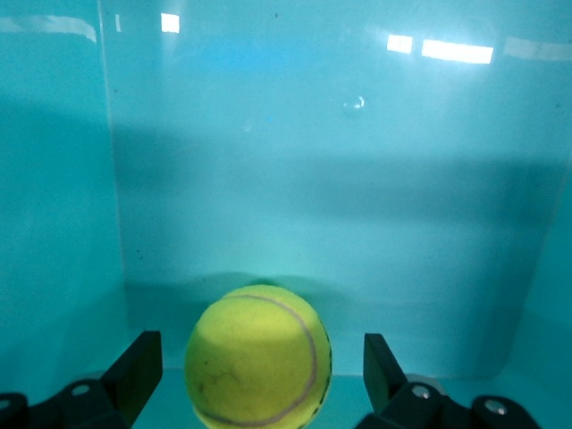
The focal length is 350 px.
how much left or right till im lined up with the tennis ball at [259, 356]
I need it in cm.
Left 0.1 centimetres

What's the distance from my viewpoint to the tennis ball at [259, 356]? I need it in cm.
13.8 centimetres

